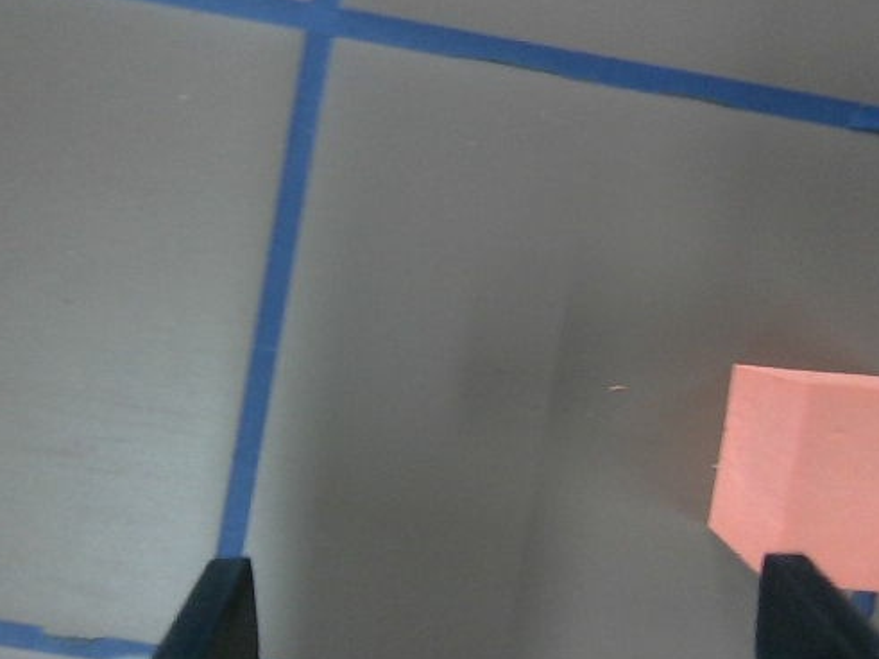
how much further does the gripper need to advance to be level with the orange block at (x=849, y=479)
A rough figure will do.
=> 0.10 m in the pointing direction.
Lateral offset, tool tip to the orange block at (x=849, y=479)? A rough figure will do.
=> Looks like 0.11 m to the right.
